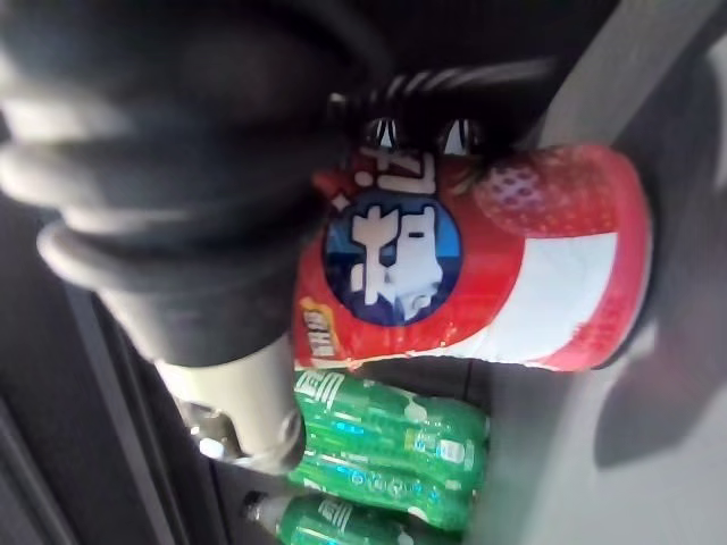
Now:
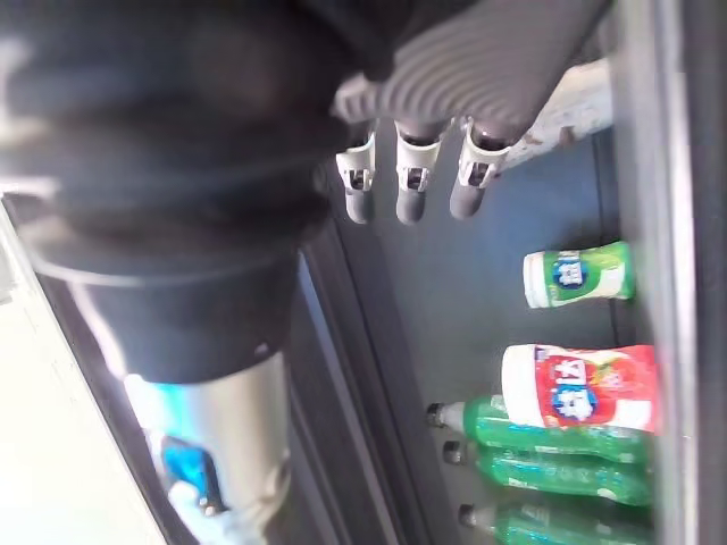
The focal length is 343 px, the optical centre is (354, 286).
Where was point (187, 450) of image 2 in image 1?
moved
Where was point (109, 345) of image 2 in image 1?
on the gripper
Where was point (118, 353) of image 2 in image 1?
on the gripper
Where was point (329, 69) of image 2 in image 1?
on the gripper
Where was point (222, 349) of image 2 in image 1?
on the gripper
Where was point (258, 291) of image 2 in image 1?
on the gripper
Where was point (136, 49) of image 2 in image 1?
on the gripper
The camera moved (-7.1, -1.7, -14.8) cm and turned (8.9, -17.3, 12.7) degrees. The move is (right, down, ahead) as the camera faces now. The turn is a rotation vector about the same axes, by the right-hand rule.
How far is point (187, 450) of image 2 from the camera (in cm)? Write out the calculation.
Match in image 1: it moved, so can't triangulate
Depth by eye ~ 7.0 cm
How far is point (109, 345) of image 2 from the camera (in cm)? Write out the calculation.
Match in image 1: it moves with the camera, so can't triangulate
Depth by eye ~ 6.3 cm
